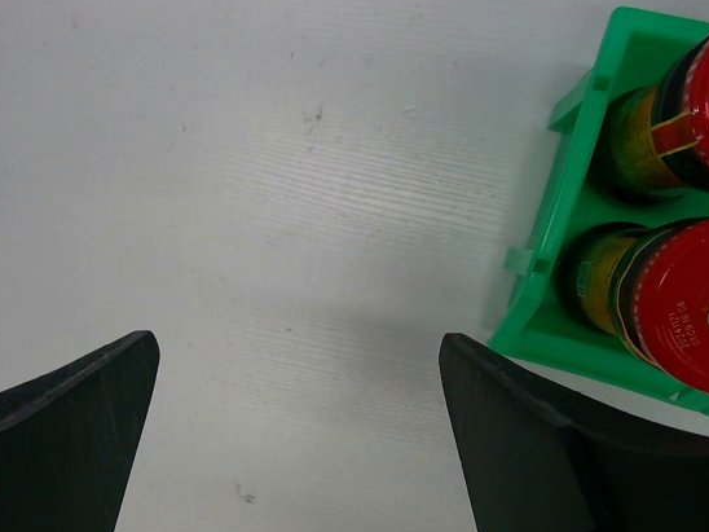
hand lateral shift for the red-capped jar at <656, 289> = 129 millimetres to the right
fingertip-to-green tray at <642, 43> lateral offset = 156 millimetres to the right
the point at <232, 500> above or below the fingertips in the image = below
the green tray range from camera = 233 millimetres
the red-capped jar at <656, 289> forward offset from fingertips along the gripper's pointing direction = 34 millimetres
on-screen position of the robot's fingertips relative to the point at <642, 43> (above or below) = below
